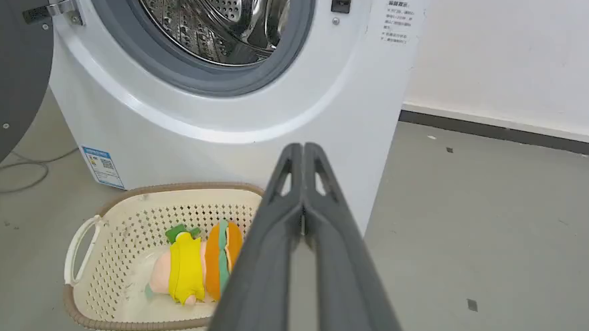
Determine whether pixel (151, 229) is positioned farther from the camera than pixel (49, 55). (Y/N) Y
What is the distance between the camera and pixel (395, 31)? Approx. 36.3 centimetres
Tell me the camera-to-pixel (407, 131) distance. Approx. 99.4 centimetres
